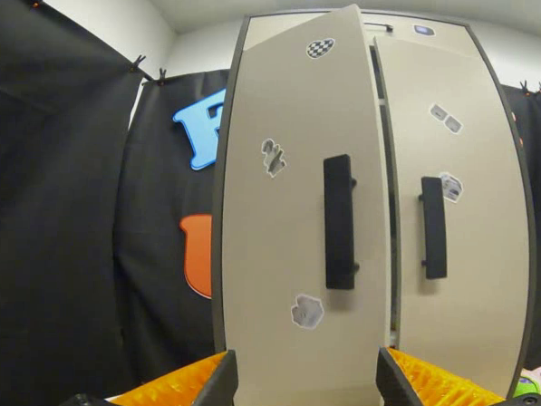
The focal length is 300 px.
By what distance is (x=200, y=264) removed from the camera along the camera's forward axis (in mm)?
884

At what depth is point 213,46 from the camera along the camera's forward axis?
1.673 m

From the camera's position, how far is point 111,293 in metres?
0.814

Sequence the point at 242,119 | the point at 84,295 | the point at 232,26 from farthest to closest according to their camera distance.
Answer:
the point at 232,26 → the point at 84,295 → the point at 242,119

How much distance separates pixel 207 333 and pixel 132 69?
45.44 inches

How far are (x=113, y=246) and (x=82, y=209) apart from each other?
19.3 cm

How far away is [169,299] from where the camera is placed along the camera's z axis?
0.855 meters

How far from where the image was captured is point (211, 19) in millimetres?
1711

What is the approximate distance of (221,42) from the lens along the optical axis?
5.468 feet

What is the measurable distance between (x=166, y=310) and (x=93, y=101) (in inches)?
32.65

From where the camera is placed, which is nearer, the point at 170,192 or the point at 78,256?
the point at 78,256

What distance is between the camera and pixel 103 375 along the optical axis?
664mm

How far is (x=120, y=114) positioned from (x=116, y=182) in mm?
293

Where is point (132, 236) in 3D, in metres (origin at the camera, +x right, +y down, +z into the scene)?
(-0.477, 0.116, 0.912)

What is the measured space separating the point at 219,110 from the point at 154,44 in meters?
1.178

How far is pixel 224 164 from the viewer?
449mm

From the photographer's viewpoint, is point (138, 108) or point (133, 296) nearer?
point (133, 296)

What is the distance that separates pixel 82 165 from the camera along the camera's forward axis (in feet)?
2.560

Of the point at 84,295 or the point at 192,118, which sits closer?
the point at 84,295

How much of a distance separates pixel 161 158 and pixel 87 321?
0.681 m

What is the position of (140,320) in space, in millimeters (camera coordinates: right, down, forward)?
(-461, 430, 840)

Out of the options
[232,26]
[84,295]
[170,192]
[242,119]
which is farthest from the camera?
[232,26]

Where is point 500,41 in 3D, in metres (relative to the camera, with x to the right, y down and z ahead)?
(1.381, -1.268, 1.133)
